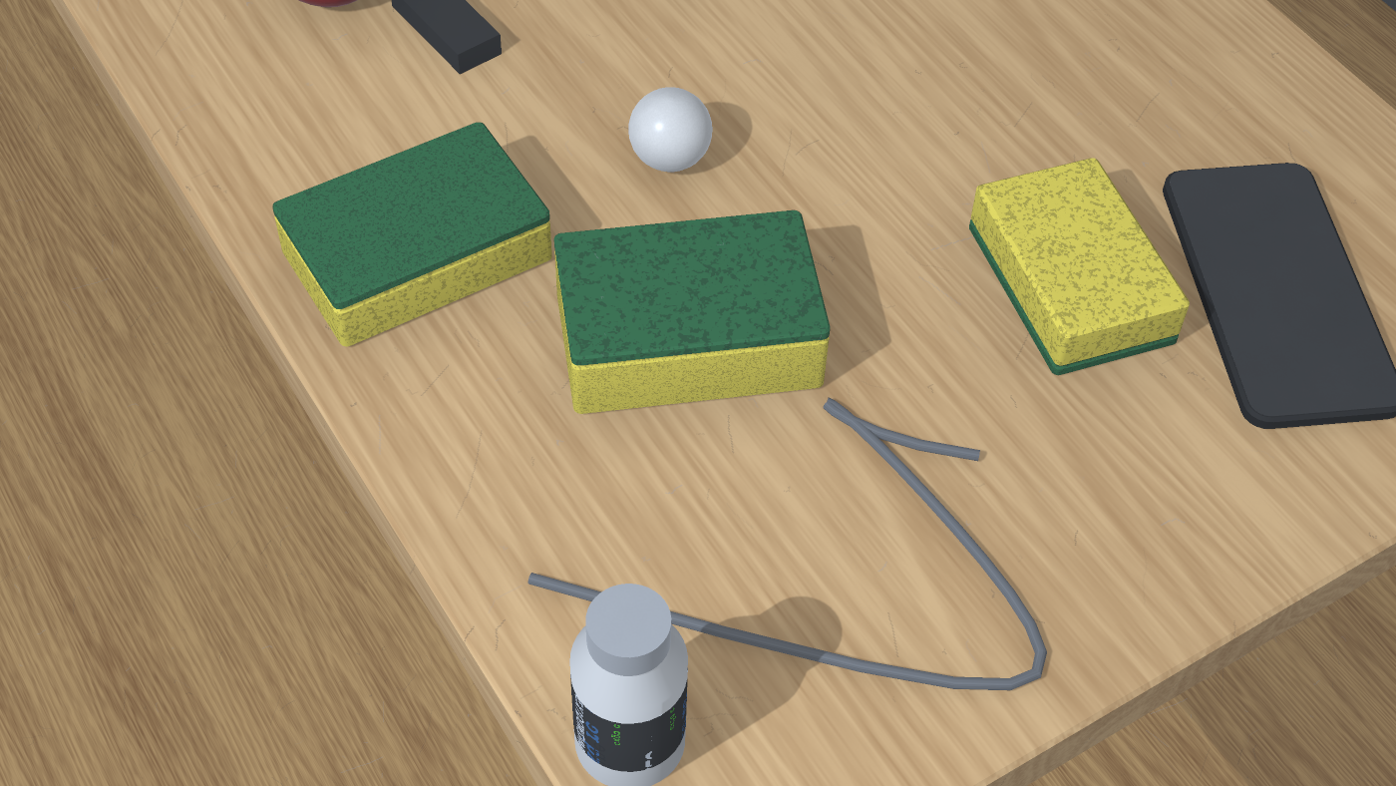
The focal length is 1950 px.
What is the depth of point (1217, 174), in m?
0.932
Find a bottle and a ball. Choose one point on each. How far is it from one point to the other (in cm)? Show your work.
Bottle: pixel (629, 688), depth ≈ 68.5 cm
Ball: pixel (670, 129), depth ≈ 90.6 cm
Gap in the image plane ≈ 22.7 cm
Depth gap = 90.6 - 68.5 = 22.1 cm
Total distance = √(gap in the image plane² + depth gap²) = √(22.7² + 22.1²) = 31.7 cm
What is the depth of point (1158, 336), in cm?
86.7
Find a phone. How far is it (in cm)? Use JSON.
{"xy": [1281, 296], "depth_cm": 88.6}
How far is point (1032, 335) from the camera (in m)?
0.875
